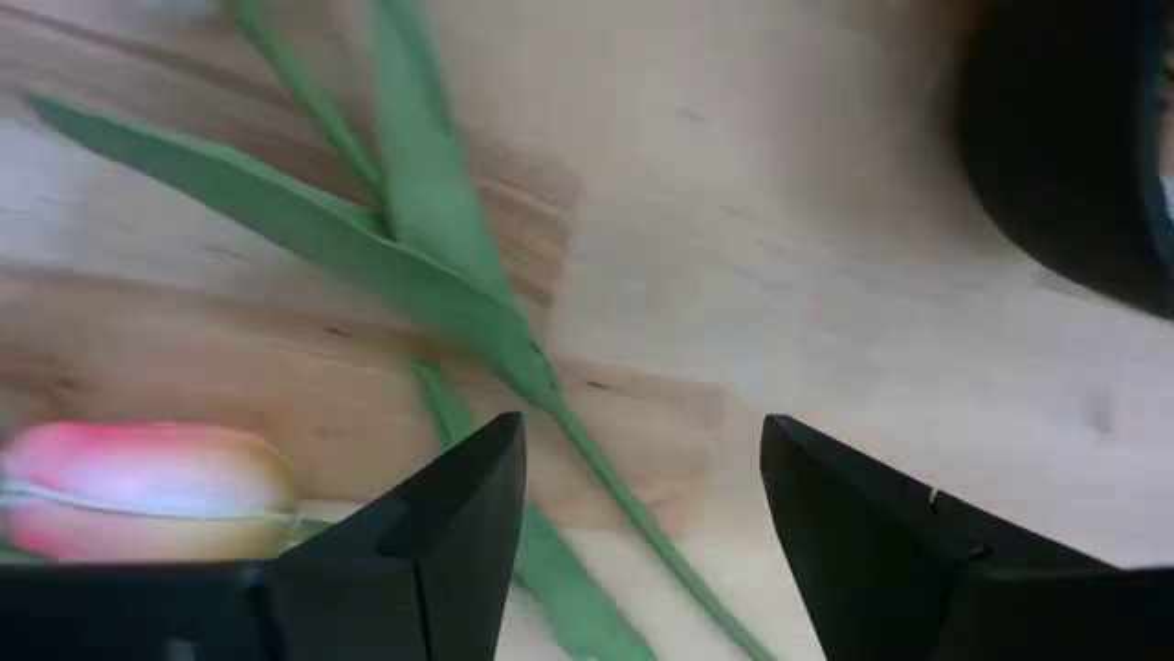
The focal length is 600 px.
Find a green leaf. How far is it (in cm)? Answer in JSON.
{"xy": [433, 202], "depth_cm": 13.4}
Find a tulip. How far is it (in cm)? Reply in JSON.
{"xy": [123, 492], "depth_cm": 11.6}
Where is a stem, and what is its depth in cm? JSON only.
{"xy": [560, 412], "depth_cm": 16.0}
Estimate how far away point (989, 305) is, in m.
0.18
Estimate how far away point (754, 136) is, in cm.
14.8
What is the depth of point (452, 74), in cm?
13.1
